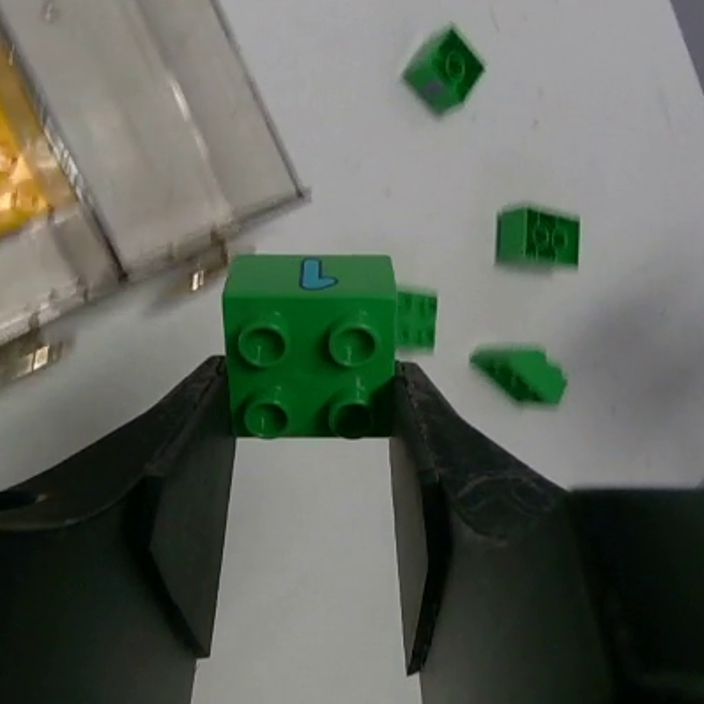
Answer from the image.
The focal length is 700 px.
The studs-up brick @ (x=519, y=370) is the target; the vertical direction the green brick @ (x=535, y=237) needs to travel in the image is down.
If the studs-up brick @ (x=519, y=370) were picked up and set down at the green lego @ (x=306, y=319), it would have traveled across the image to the left.
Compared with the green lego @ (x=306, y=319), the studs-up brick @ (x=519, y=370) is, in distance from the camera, farther.
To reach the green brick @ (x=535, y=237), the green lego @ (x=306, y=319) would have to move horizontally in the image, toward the right.
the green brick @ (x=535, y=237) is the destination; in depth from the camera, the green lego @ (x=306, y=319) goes farther
